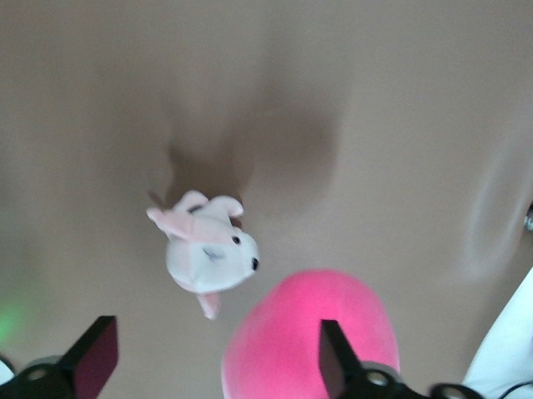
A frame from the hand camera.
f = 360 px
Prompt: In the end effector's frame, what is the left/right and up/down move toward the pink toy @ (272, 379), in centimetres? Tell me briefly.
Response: Just 2.6 centimeters to the right and 2.4 centimeters down.

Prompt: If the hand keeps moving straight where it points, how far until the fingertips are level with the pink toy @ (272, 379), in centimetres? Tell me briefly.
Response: The pink toy @ (272, 379): 1.1 centimeters.

